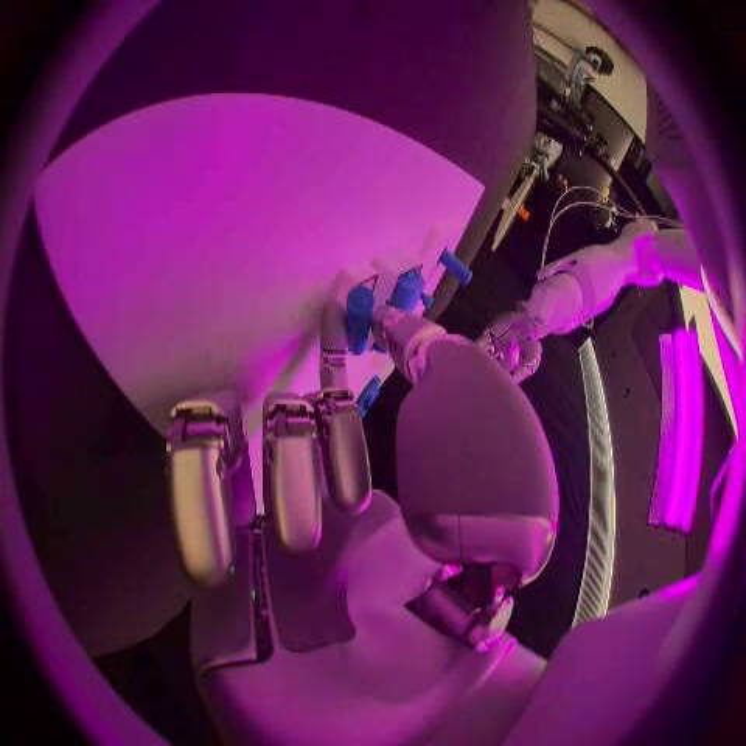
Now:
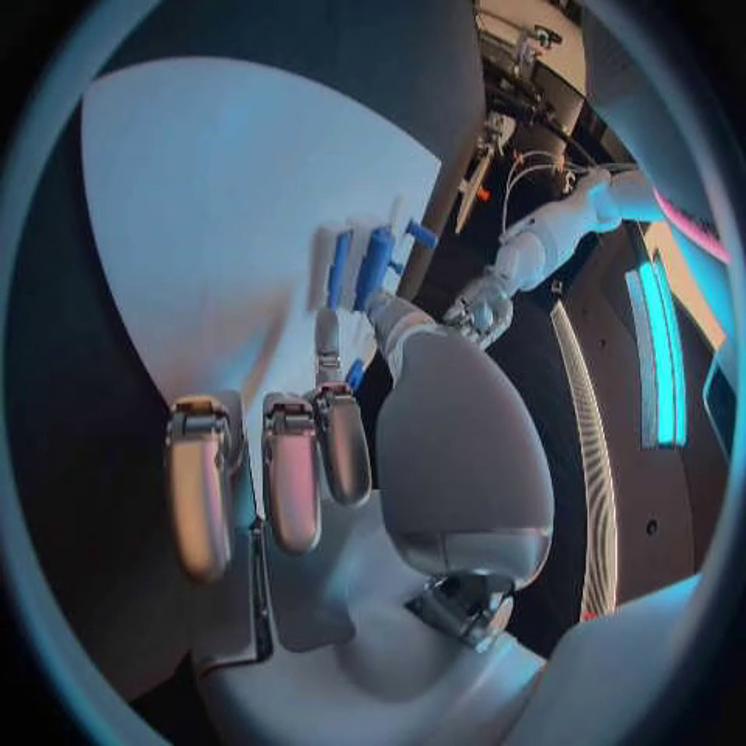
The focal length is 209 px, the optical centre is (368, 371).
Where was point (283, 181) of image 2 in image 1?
[293, 231]
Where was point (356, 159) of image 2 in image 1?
[384, 195]
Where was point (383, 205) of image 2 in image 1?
[413, 242]
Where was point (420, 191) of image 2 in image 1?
[457, 219]
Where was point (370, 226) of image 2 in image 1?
[398, 269]
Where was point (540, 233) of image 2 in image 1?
[579, 276]
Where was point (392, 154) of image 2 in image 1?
[428, 185]
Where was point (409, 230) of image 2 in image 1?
[441, 260]
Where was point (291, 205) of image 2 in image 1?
[303, 255]
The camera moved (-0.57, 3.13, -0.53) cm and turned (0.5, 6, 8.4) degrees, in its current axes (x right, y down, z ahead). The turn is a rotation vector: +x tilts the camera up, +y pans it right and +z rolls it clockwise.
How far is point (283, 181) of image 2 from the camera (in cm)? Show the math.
Match in image 1: (293, 231)
Lens distortion: too large to triangulate
Depth by eye ≈ 7.8 cm
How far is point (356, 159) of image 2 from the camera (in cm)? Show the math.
Match in image 1: (384, 195)
Lens distortion: too large to triangulate
Depth by eye ≈ 11.1 cm
